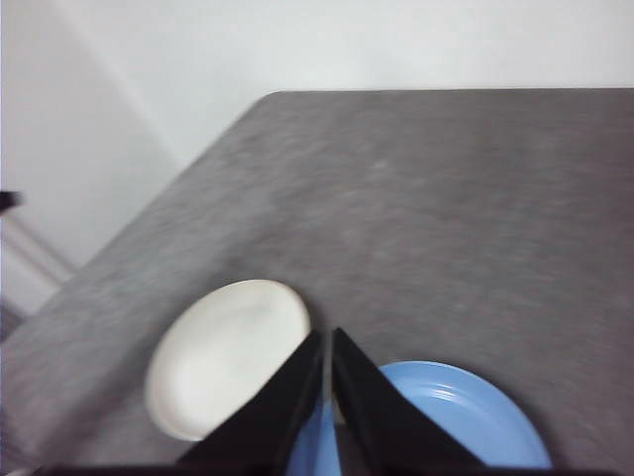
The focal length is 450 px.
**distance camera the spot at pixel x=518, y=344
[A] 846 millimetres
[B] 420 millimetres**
[B]

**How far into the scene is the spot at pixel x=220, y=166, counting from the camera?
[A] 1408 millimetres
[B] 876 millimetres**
[B]

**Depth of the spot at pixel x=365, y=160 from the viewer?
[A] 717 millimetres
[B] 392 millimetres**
[A]

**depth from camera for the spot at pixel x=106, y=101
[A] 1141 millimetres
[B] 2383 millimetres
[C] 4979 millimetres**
[A]

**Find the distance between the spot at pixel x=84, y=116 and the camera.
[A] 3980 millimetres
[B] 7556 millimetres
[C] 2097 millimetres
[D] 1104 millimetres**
[D]

